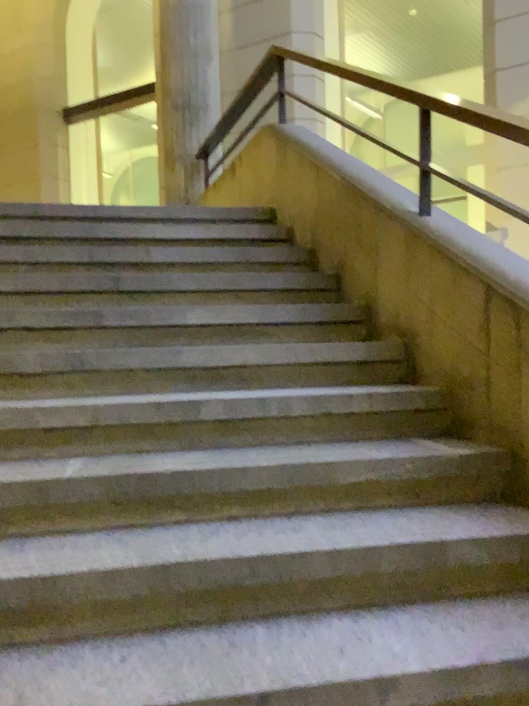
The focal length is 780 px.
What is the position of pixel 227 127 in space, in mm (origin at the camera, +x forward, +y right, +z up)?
(5017, -234, 1434)

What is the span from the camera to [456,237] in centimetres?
274

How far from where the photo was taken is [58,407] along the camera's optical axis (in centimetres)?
229

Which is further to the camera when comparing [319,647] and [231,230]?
[231,230]

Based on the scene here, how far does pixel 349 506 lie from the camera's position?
209cm

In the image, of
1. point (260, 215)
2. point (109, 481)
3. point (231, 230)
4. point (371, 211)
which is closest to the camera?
point (109, 481)

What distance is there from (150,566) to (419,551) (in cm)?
63

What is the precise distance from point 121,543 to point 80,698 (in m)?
0.42

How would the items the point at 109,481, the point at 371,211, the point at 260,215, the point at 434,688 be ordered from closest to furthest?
the point at 434,688 < the point at 109,481 < the point at 371,211 < the point at 260,215

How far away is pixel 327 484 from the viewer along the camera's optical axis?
213cm

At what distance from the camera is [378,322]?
10.0 ft

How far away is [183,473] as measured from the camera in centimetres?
203

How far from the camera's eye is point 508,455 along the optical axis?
88.6 inches

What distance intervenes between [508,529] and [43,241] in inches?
98.4

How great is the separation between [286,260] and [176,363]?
4.17 ft

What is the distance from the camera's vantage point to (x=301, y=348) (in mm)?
2816

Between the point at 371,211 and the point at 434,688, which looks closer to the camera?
the point at 434,688

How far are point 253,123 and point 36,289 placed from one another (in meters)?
2.25

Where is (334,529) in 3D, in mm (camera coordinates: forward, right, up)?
(1821, 164, -411)

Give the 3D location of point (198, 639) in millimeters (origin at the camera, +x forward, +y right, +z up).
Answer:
(1573, -135, -584)

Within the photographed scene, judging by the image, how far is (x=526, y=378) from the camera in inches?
85.0

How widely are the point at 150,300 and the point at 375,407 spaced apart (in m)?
1.04
